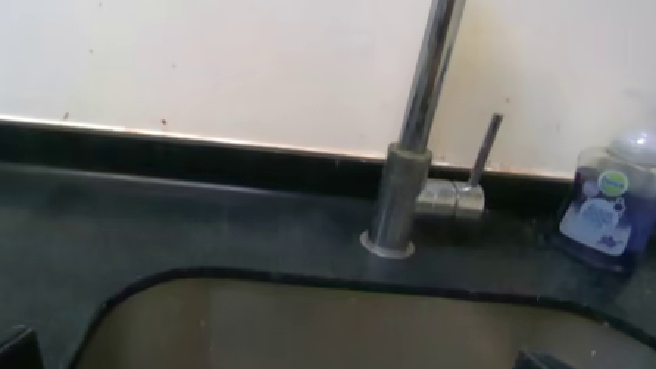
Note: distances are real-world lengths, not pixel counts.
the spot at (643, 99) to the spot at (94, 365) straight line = 57.5 cm
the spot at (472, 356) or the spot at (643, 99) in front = the spot at (472, 356)
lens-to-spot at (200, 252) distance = 38.5 cm
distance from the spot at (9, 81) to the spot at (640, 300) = 61.5 cm
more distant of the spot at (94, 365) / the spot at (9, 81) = the spot at (9, 81)
